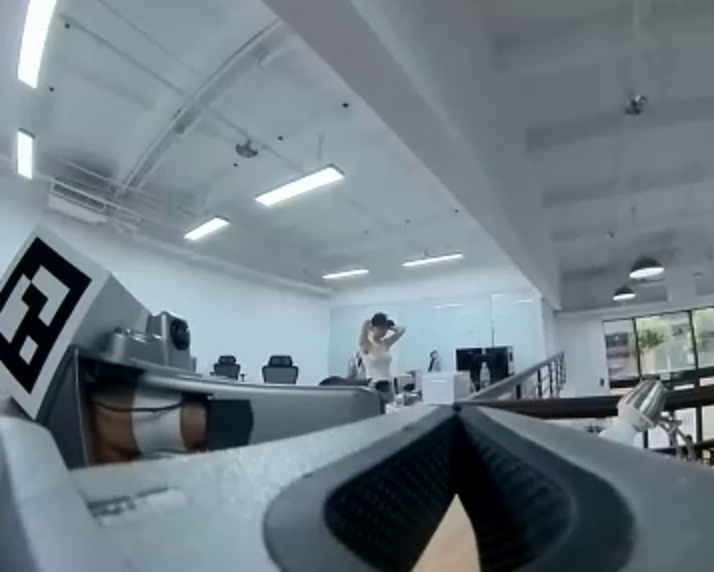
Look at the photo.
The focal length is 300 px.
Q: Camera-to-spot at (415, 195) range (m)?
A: Around 4.66 m
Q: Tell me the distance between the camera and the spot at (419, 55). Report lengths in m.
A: Around 0.97 m
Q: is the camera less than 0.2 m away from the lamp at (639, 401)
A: No
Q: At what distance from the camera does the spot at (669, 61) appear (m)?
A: Around 1.31 m
